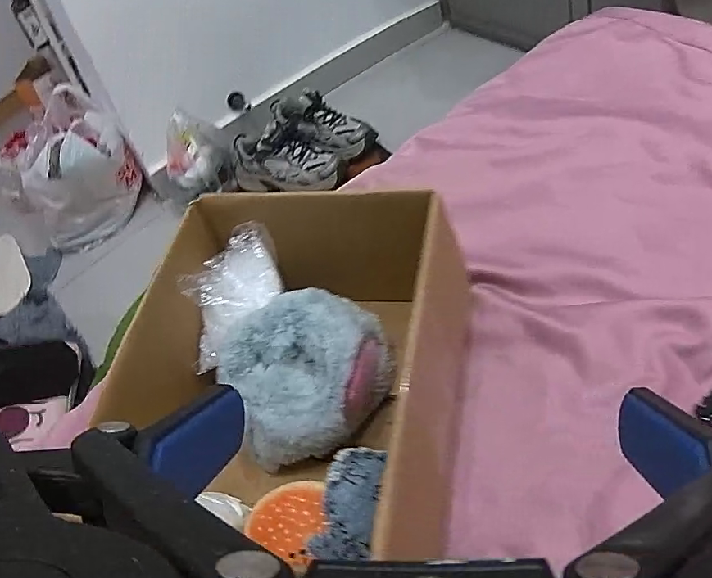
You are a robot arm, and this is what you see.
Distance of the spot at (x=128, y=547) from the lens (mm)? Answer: 61 mm.
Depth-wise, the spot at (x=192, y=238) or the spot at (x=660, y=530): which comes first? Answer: The spot at (x=660, y=530).
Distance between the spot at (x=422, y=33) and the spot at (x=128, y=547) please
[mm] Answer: 1744 mm.
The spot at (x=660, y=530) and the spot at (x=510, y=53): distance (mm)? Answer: 1596 mm.
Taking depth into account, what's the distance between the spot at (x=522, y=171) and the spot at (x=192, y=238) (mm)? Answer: 247 mm.
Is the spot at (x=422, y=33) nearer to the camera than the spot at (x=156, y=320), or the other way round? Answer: The spot at (x=156, y=320).
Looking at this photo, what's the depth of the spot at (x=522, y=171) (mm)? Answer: 446 mm.
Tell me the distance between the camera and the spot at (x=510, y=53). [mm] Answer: 1477 mm.
